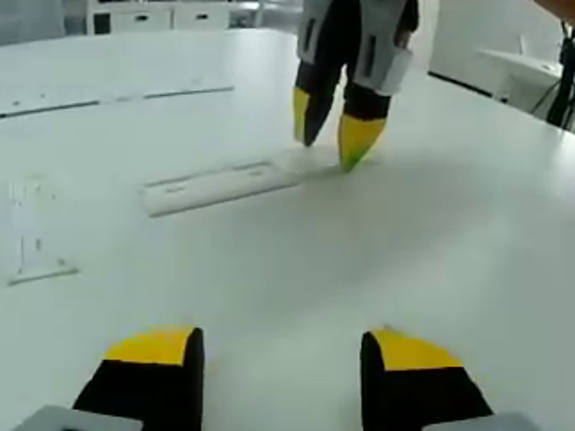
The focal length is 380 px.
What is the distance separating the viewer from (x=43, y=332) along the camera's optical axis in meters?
0.128

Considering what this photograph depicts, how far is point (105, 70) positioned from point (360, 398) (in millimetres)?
539

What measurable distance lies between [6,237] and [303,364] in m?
0.169

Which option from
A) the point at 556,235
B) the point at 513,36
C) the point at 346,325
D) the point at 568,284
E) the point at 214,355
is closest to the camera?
the point at 214,355

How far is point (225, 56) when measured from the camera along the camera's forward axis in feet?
2.097

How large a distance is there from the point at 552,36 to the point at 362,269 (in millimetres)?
4868

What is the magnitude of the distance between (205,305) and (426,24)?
4519mm

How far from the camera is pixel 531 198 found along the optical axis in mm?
276

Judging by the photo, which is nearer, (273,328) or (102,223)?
(273,328)

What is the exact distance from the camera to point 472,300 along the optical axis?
0.578 feet

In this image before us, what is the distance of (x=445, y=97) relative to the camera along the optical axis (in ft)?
1.851

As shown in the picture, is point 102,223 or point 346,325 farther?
point 102,223

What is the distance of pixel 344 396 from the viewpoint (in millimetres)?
129

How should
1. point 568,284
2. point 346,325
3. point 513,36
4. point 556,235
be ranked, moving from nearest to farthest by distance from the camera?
point 346,325
point 568,284
point 556,235
point 513,36

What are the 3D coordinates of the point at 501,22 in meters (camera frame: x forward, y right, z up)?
(3.805, 2.801, 2.338)

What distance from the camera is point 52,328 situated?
0.131 m

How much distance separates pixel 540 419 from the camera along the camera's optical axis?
0.370 feet

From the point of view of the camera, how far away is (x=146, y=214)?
21.0cm

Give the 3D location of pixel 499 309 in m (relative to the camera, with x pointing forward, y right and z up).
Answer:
(0.170, 0.109, -0.052)

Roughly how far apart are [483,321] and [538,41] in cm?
491.0

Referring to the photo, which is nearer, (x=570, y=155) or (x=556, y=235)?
(x=556, y=235)

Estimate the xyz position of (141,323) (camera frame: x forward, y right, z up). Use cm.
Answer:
(14.6, -6.0, -4.7)

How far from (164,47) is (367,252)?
649 mm
